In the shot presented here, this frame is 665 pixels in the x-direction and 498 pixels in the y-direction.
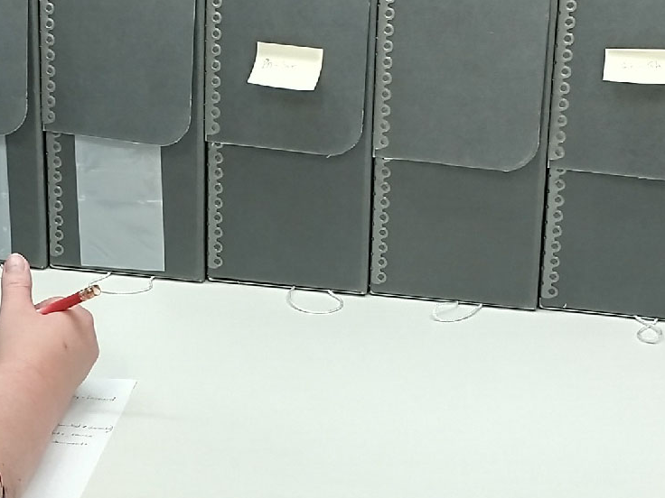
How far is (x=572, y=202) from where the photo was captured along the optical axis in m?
1.23

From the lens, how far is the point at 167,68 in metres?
1.25

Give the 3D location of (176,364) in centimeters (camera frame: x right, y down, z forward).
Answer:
(-13, 10, 119)

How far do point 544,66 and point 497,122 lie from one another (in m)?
0.06

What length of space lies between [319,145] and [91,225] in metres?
0.24

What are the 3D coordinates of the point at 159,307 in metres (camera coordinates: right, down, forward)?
(-0.16, 0.05, 1.28)

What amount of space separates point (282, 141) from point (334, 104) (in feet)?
0.20

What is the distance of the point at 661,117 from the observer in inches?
46.6

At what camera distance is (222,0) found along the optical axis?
1.22 metres

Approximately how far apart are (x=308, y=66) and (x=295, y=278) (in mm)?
211

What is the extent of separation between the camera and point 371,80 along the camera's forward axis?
122 centimetres

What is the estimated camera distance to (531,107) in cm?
120

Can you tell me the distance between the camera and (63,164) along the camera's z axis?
1.31 meters

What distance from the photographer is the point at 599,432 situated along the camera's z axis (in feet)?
3.61

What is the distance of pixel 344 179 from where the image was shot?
1.26 m

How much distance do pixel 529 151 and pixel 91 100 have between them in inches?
15.9

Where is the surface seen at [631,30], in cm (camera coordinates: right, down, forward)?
(25, -19, 116)

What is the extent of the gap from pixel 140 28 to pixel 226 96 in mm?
98
